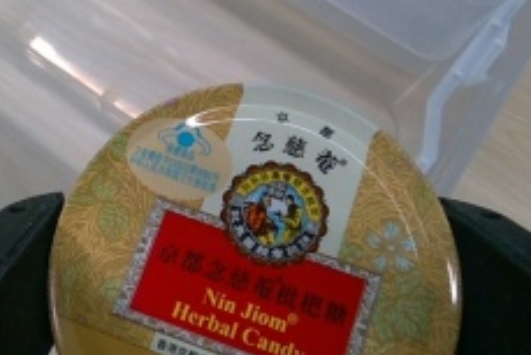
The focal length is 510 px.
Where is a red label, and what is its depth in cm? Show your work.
Location: (279, 312)
Opposite edges: (146, 257), (351, 333)
Apparent size = √((351 − 146)² + (333 − 257)²) = 219 px
Actual size ≈ 3.1 cm
Depth = focal length × actual size / apparent size = 510 × 3.1 / 219 = 7.2 cm
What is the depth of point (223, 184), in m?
0.075
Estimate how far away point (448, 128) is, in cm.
16.8
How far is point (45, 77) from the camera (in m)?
0.278
